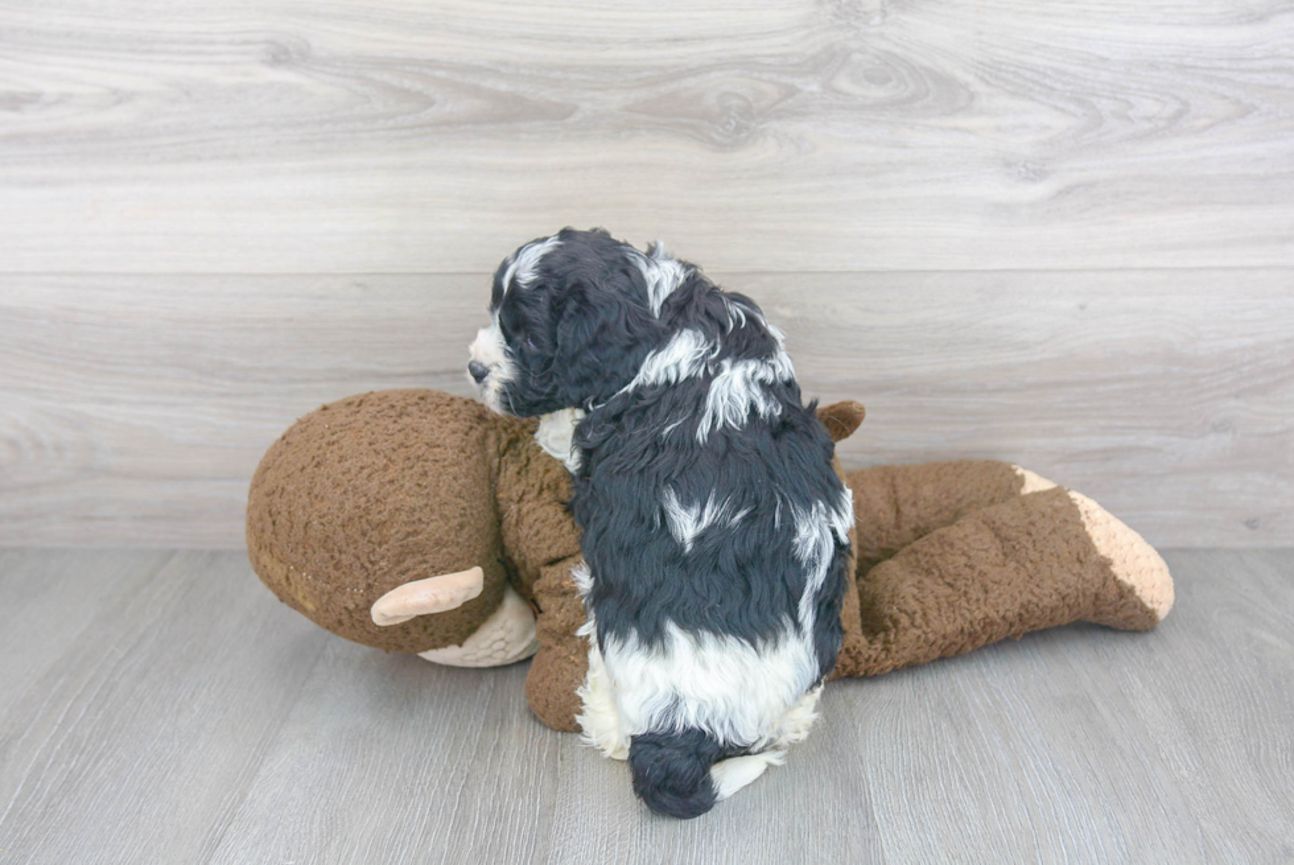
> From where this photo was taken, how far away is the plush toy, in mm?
676
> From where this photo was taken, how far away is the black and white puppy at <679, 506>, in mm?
603
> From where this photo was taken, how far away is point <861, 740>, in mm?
665
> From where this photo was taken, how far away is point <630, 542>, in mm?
608
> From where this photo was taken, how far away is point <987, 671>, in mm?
717
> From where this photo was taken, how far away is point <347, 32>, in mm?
746
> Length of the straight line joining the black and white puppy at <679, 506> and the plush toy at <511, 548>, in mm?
121
